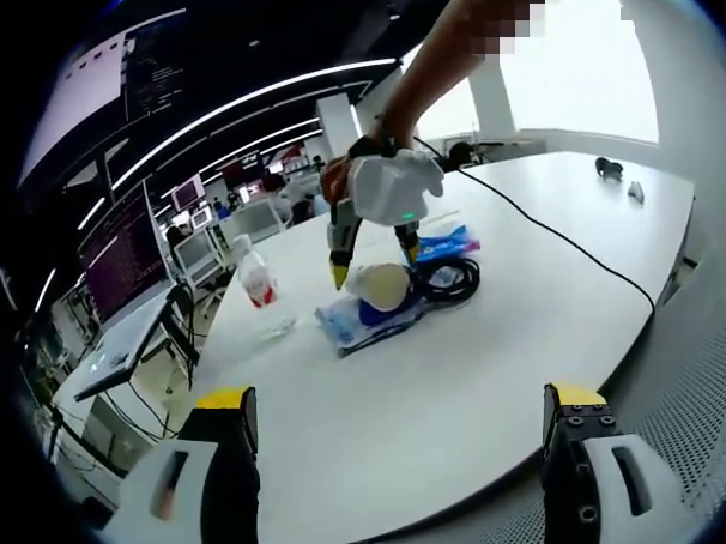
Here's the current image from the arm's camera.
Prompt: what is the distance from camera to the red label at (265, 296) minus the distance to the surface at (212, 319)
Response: about -2.02 m

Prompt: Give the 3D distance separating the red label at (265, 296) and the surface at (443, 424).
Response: about 0.31 m

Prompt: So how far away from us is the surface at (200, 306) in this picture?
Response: about 2.89 m

